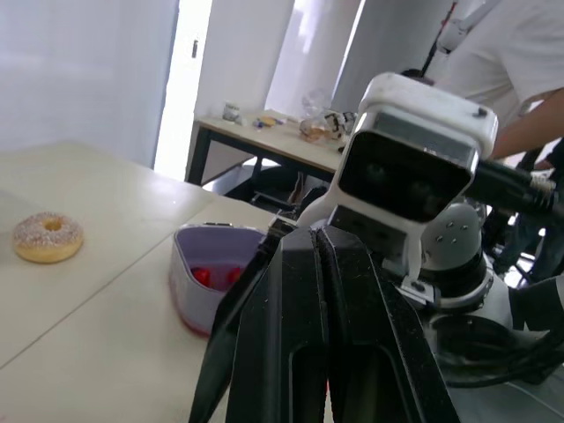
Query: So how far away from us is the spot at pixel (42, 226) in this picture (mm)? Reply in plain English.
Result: The photo places the spot at pixel (42, 226) at a depth of 438 mm.
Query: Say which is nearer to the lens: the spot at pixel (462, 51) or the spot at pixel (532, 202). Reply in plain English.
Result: Comparing the spot at pixel (462, 51) with the spot at pixel (532, 202), the nearer to the camera is the spot at pixel (532, 202).
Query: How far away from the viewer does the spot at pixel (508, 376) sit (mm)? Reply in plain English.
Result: Measured from the camera, the spot at pixel (508, 376) is 281 mm away.
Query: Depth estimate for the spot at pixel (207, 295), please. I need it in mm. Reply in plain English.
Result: The estimated depth of the spot at pixel (207, 295) from the camera is 363 mm.
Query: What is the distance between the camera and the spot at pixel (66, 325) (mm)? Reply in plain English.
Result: The estimated depth of the spot at pixel (66, 325) from the camera is 358 mm.
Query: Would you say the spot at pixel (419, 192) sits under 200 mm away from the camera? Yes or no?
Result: yes
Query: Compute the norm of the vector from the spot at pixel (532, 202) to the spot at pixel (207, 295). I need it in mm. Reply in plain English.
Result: The 3D distance between the spot at pixel (532, 202) and the spot at pixel (207, 295) comes to 309 mm.
